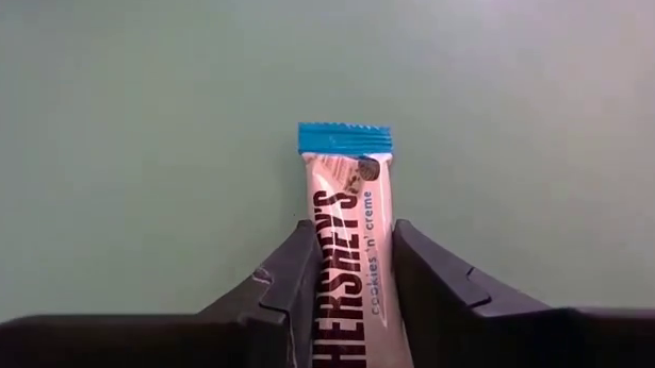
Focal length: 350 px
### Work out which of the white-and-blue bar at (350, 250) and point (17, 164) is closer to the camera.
The white-and-blue bar at (350, 250).

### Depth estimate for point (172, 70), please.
15.0 cm.

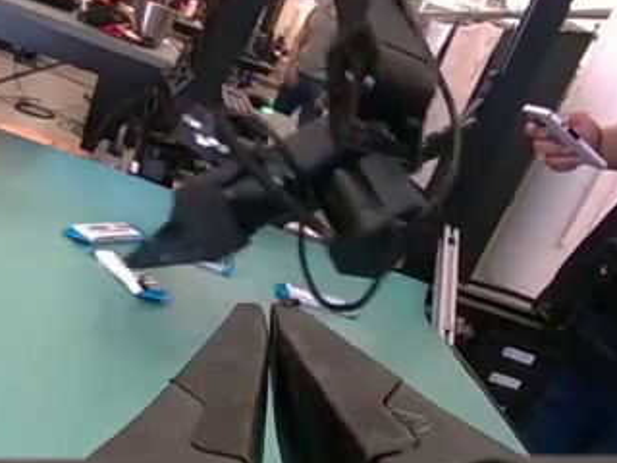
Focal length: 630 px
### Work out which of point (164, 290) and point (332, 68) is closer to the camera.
Point (332, 68).

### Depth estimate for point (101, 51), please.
100.4 cm.

